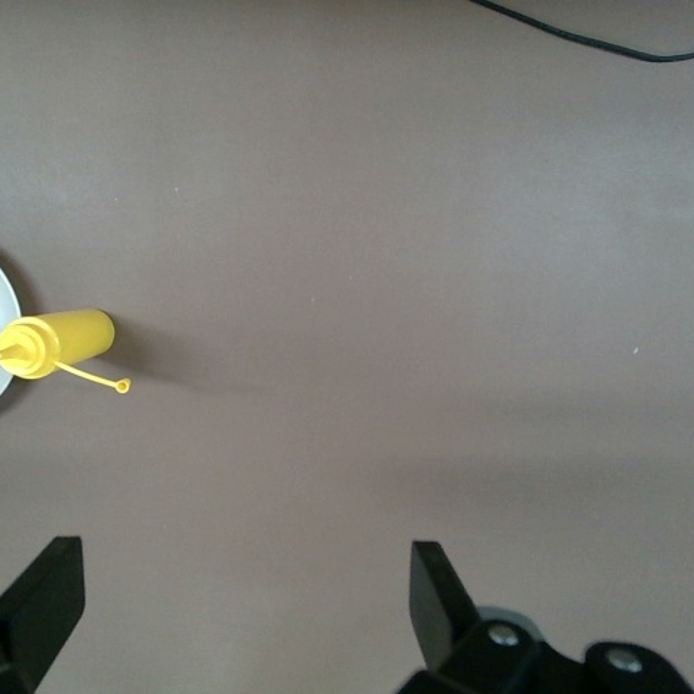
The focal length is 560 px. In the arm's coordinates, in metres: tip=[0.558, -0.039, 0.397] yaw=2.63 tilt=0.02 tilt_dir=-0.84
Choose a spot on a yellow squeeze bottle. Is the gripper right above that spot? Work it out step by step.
Yellow squeeze bottle: pixel (35, 346)
Going straight down, the gripper lands at: (282, 365)
Gap right in the image: about -0.179 m
Gap up in the image: about 0.036 m
Image right, in the arm's axes = (cos(yaw), sin(yaw)) = (cos(2.63), sin(2.63)) = (-0.872, 0.490)
Image up, in the arm's axes = (-sin(yaw), cos(yaw)) = (-0.490, -0.872)
Move = gap right * image right + gap up * image up = -0.179 * (-0.872, 0.490) + 0.036 * (-0.490, -0.872) = (0.138, -0.119) m
New position = tip + move = (0.558, -0.039) + (0.138, -0.119) = (0.696, -0.158) m
Distance to move = sqrt(0.138^2 + (-0.119)^2) = 0.182 m
Lined up (within 0.02 m)? 0.182 >= 0.02, so no
